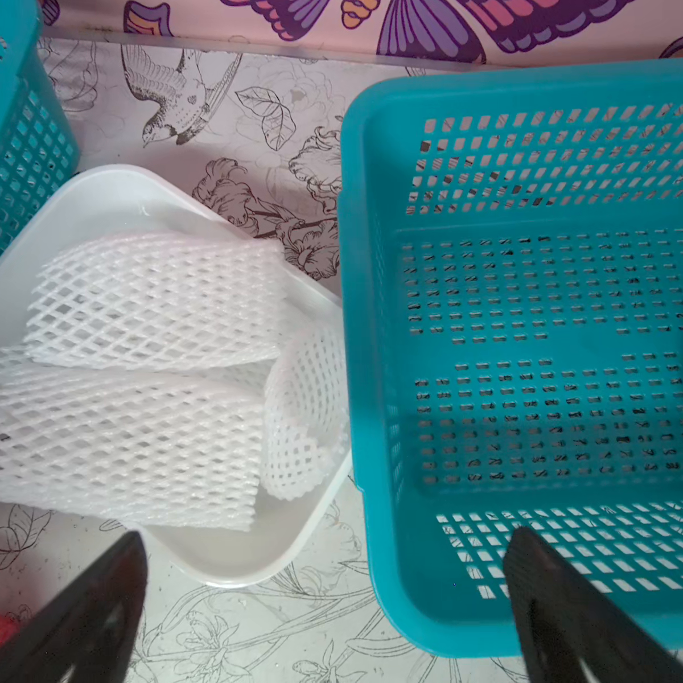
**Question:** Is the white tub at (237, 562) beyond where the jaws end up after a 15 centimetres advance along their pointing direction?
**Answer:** no

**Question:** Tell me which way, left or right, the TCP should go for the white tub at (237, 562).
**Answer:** I'm going with left.

